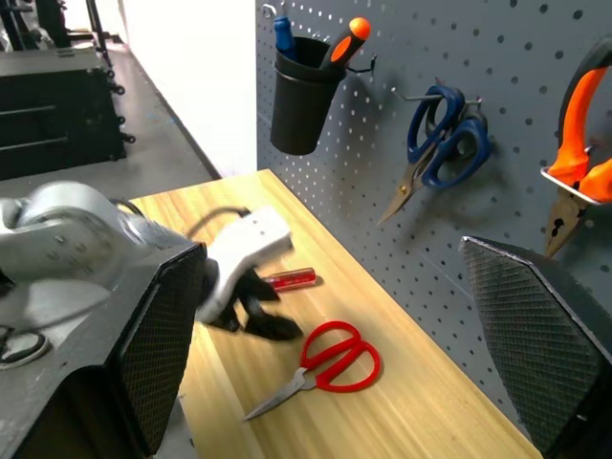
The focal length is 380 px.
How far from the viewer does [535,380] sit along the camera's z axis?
7.3 centimetres

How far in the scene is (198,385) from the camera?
15.42 inches

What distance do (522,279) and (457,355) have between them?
400 millimetres

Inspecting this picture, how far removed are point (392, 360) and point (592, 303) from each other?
0.388 m

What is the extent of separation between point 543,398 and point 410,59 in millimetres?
370

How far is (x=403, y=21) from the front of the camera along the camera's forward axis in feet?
1.210

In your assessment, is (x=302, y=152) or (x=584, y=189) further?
(x=302, y=152)

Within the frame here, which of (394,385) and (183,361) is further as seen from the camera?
(394,385)

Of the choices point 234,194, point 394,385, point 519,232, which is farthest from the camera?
point 234,194

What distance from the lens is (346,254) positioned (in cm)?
56.6

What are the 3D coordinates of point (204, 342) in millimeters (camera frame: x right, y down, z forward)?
(-113, 131, 432)

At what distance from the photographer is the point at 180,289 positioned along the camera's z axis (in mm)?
83

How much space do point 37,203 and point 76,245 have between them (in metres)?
0.035

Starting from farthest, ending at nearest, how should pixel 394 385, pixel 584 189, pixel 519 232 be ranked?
pixel 394 385, pixel 519 232, pixel 584 189

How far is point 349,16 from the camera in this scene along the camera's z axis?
434 millimetres

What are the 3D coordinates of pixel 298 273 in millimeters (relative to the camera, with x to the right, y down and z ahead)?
(-5, 62, 517)

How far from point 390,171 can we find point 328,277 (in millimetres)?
170

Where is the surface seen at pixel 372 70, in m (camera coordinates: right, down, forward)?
(0.079, -0.178, 0.421)

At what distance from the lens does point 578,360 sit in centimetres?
6.2

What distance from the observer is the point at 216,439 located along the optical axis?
352 millimetres

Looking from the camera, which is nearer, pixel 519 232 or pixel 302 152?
pixel 519 232

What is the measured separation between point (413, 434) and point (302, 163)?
1.434 ft

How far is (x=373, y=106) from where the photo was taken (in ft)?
1.444
